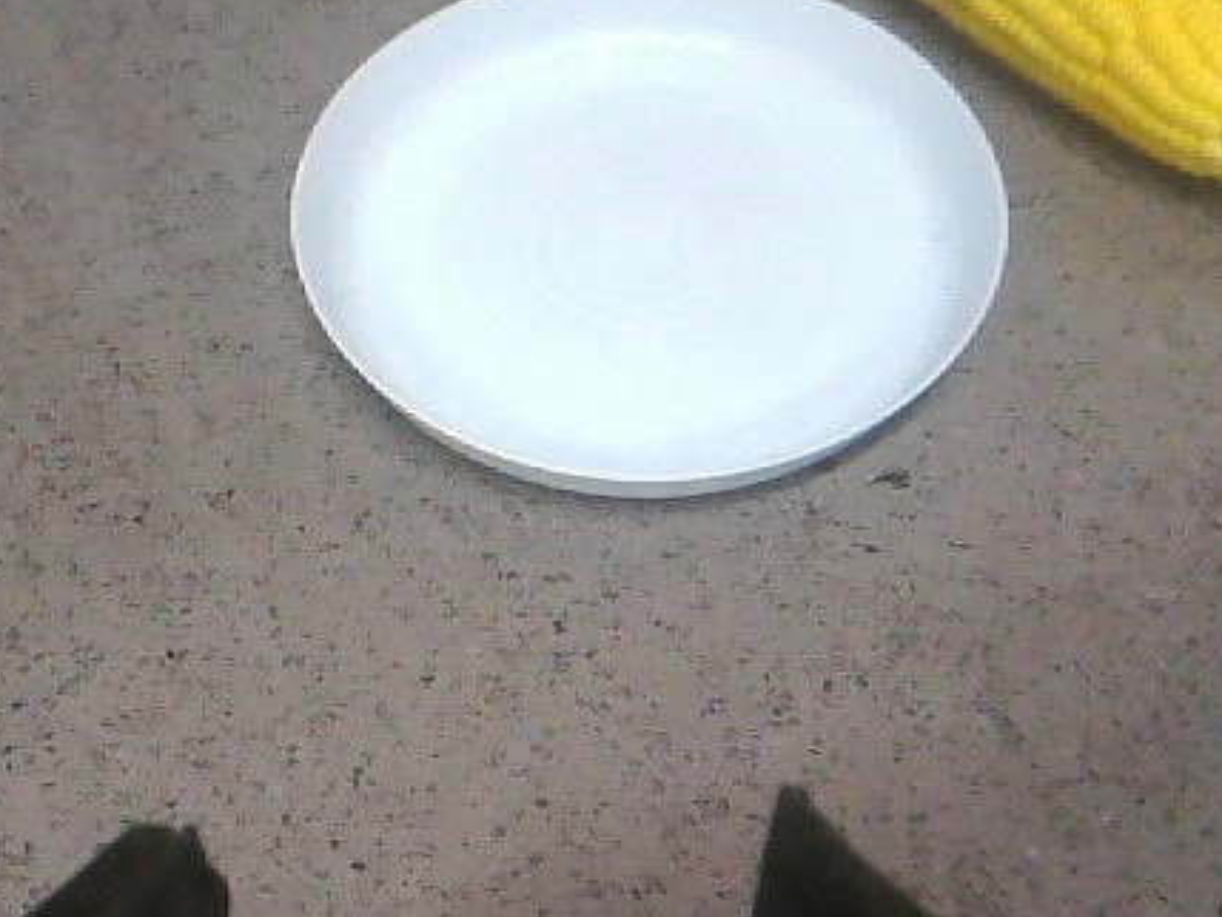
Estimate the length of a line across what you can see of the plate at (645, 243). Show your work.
Real size ≈ 18.0 cm
Edge pixels: (294, 242), (1004, 242)
Size in pixels = 1004 − 294 = 710 px
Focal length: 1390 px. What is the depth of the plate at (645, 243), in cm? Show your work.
Distance from the camera = focal length × real size ÷ size in pixels = 1390 × 18.0 ÷ 710 = 35.2 cm
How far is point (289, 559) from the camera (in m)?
0.336
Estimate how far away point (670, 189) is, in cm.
38.8
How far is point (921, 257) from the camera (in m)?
0.368
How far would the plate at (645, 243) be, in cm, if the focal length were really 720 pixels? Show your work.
Distance from the camera = focal length × real size ÷ size in pixels = 720 × 18.0 ÷ 710 = 18.3 cm
